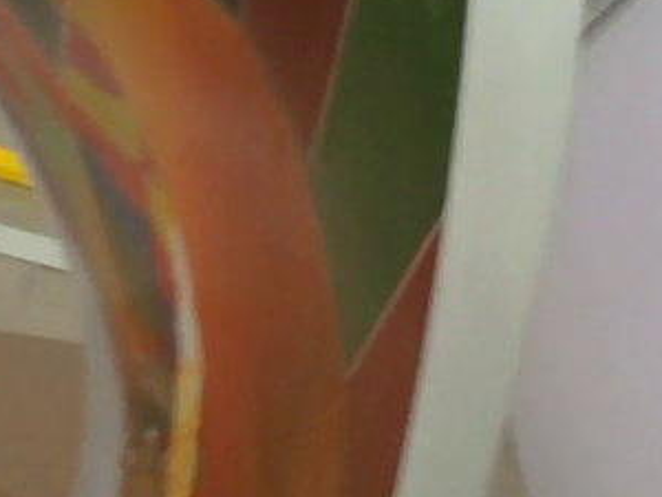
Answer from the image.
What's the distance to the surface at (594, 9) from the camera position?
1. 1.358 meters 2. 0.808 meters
2. 0.808 meters
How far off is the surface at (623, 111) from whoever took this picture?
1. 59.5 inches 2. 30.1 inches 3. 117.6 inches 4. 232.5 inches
2. 30.1 inches
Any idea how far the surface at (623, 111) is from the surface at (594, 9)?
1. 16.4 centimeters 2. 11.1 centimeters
2. 11.1 centimeters
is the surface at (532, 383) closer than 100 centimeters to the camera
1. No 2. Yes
2. Yes
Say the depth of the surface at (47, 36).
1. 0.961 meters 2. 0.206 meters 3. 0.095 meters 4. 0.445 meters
2. 0.206 meters
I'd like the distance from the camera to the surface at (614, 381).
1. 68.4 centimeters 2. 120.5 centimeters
1. 68.4 centimeters
